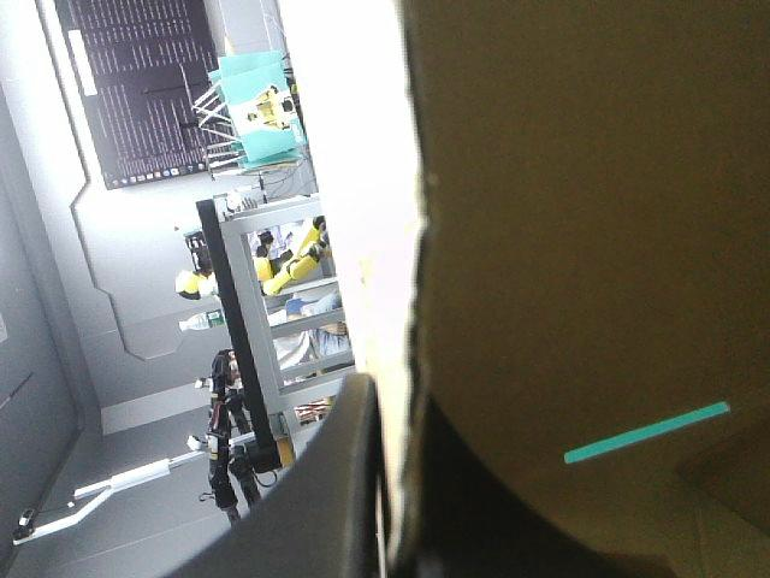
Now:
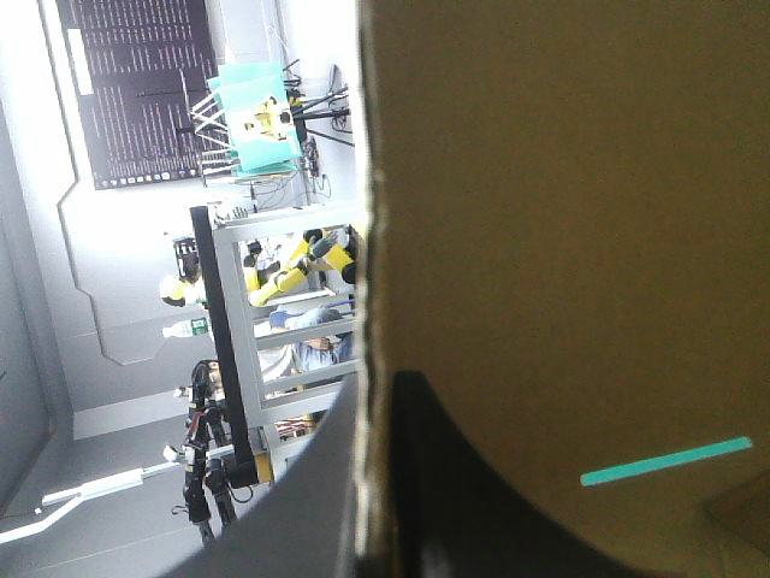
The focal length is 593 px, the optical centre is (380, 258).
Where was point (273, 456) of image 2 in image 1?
[294, 441]
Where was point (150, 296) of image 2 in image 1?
[167, 291]
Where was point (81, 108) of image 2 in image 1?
[87, 109]
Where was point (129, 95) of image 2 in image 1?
[133, 93]
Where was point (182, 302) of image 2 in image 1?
[197, 296]
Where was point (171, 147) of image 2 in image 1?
[178, 143]
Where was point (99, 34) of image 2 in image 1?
[99, 33]
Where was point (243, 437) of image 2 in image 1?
[263, 424]
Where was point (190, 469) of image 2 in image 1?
[214, 456]
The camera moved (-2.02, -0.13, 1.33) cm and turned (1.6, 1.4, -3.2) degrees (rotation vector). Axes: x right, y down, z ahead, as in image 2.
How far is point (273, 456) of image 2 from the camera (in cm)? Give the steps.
Match in image 1: (294, 441)
Lens distortion: small
Corrected for the turn = (294, 441) rotated by (-1.6, -1.4, 3.2) degrees = (268, 454)
Shift in x = 268 − 273 = -5 px, too small to triangulate
Depth ≈ 218.9 cm
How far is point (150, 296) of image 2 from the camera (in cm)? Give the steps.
Match in image 1: (167, 291)
Lens distortion: small
Corrected for the turn = (167, 291) rotated by (-1.6, -1.4, 3.2) degrees = (148, 296)
Shift in x = 148 − 150 = -2 px, too small to triangulate
Depth ≈ 507.2 cm
